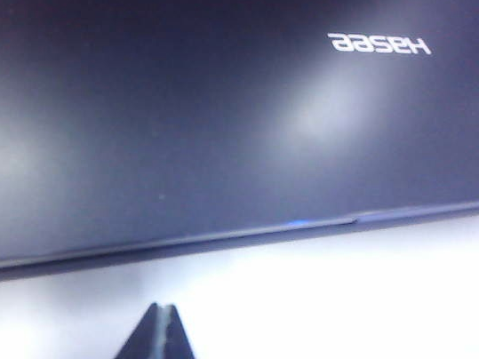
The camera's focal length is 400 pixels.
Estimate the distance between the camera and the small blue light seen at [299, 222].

Approx. 0.108 meters

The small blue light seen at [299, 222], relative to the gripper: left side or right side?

Right

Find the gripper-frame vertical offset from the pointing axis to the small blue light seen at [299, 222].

0.009 meters up

